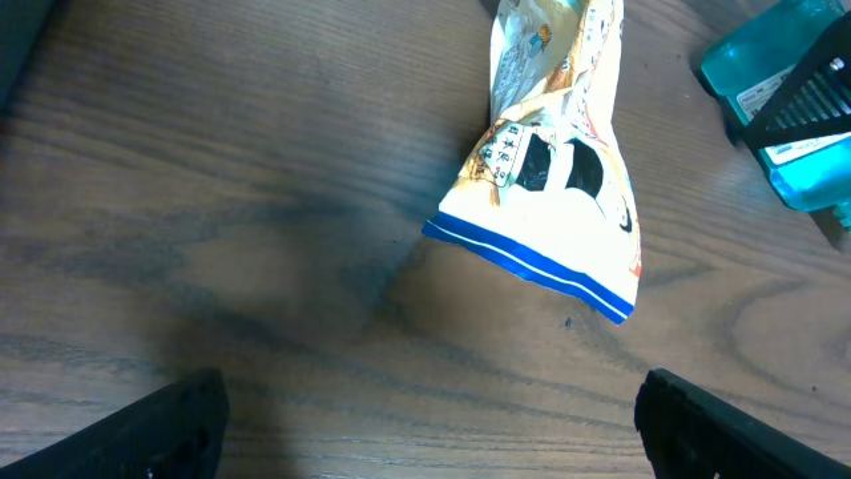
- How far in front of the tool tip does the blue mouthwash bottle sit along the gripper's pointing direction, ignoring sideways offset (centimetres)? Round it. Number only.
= 24
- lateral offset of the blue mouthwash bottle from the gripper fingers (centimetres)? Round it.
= 22 to the right
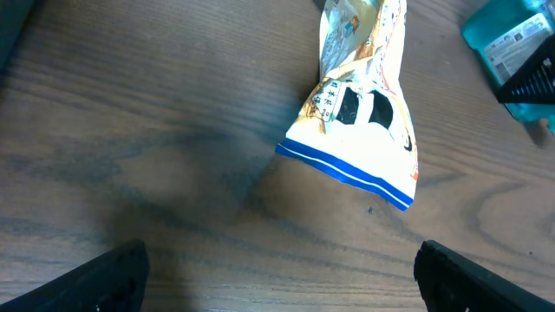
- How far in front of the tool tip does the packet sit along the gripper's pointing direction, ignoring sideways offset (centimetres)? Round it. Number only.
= 14
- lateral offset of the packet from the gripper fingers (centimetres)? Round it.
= 5 to the right
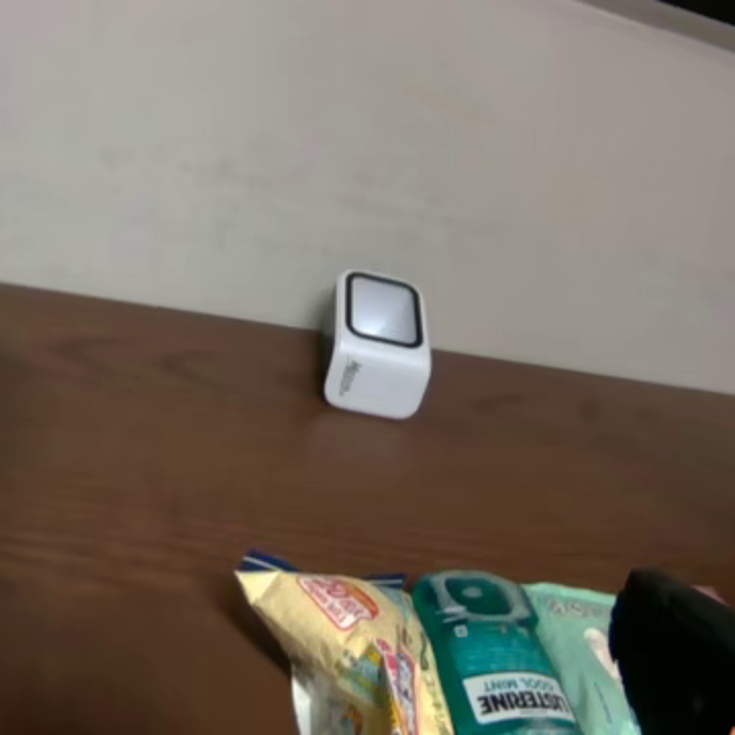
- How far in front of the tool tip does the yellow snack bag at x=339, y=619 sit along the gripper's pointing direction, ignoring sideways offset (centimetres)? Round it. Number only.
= 14
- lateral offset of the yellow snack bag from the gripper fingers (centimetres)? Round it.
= 2 to the right
